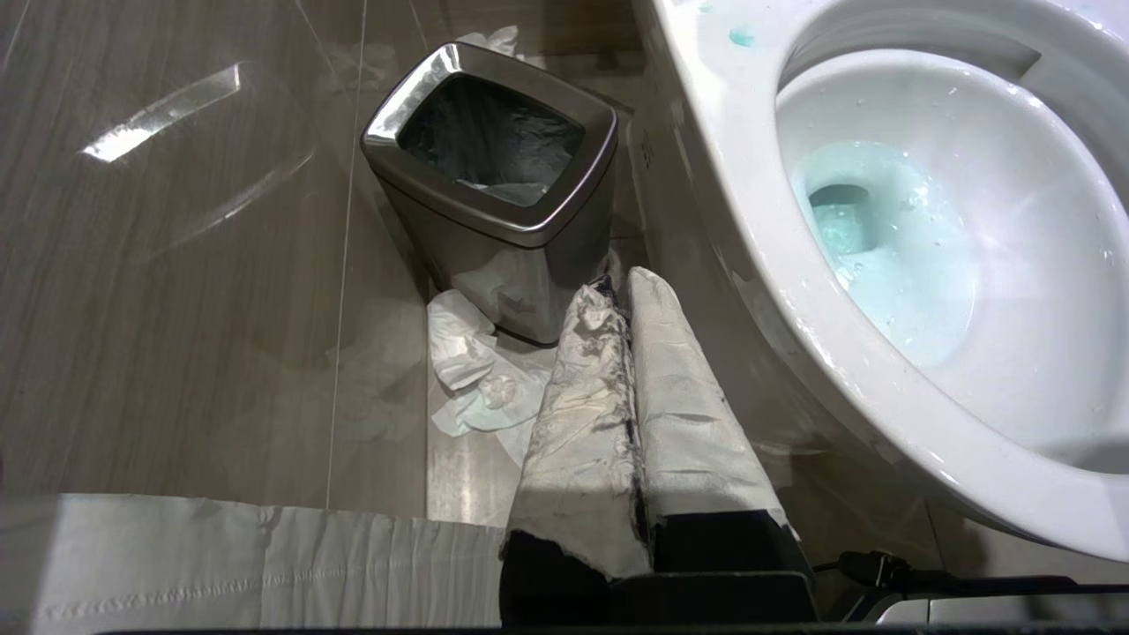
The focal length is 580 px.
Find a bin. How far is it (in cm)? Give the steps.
Position in the image: (488, 139)
Endpoints: (434, 279), (555, 77)
Apparent size = sqrt((555 - 434)^2 + (279 - 77)^2) = 235 px
Actual size ≈ 27.9 cm
Depth = focal length * actual size / apparent size = 580 * 27.9 / 235 = 68.9 cm
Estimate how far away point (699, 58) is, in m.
0.44
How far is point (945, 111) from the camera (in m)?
0.53
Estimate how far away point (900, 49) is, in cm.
50.5
